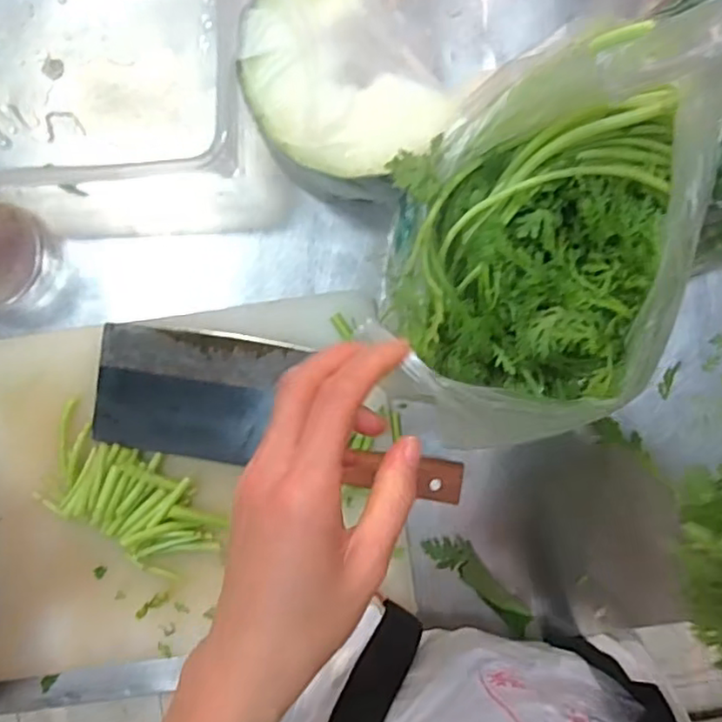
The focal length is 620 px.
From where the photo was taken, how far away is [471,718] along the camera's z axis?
14.56 inches

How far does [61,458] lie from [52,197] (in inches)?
8.42

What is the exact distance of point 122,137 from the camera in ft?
1.66

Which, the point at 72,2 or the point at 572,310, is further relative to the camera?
the point at 72,2

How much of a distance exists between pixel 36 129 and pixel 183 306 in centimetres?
18.7

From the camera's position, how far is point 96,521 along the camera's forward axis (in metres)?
0.49

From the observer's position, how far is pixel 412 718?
1.251 feet

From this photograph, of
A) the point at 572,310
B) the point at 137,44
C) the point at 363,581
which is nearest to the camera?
the point at 363,581

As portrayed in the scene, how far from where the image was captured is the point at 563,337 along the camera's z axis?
1.202 ft

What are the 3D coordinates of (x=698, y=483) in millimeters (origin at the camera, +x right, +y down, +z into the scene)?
(147, 53, 275)

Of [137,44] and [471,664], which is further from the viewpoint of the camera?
[137,44]

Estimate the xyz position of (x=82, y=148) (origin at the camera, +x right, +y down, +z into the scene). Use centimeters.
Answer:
(-23.0, -17.6, 50.6)

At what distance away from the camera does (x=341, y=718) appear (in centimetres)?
38.5

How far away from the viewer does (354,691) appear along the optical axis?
400mm

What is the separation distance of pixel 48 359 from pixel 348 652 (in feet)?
1.06

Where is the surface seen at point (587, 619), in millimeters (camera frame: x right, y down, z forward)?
(187, 213, 525)

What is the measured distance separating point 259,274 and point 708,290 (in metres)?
0.36

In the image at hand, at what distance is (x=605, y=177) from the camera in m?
0.37

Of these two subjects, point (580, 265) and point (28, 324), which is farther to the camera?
point (28, 324)

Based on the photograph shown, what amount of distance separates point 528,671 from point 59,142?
0.53m

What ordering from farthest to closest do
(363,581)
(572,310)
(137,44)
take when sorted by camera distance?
(137,44), (572,310), (363,581)

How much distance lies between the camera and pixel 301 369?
10.37 inches

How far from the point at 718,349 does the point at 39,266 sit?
55.5 cm
